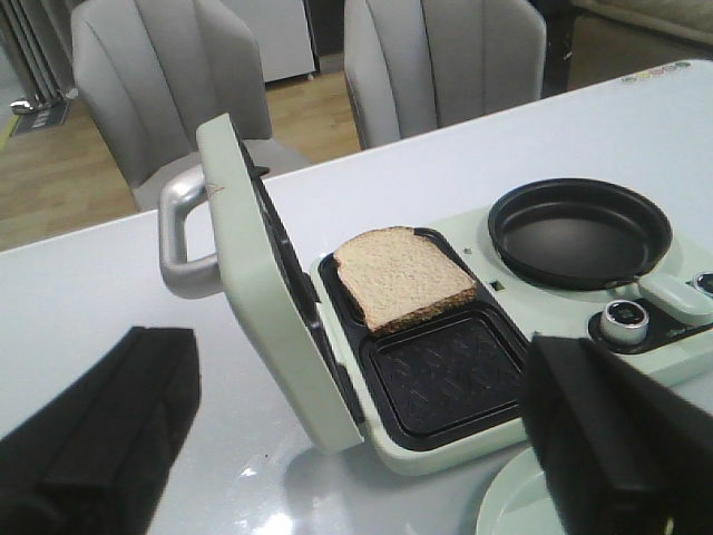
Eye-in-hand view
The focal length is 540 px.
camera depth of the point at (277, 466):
45 centimetres
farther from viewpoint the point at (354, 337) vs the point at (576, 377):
the point at (354, 337)
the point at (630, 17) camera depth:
159 centimetres
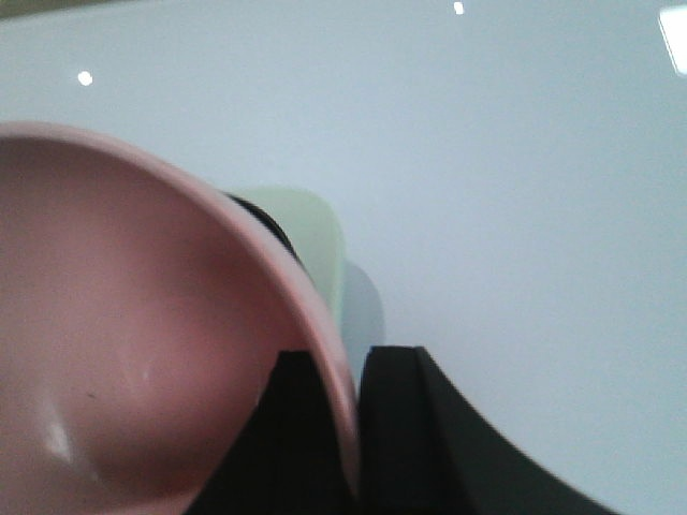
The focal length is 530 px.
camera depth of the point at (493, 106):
41 centimetres
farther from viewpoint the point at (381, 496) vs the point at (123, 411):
the point at (123, 411)
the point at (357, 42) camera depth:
47 centimetres
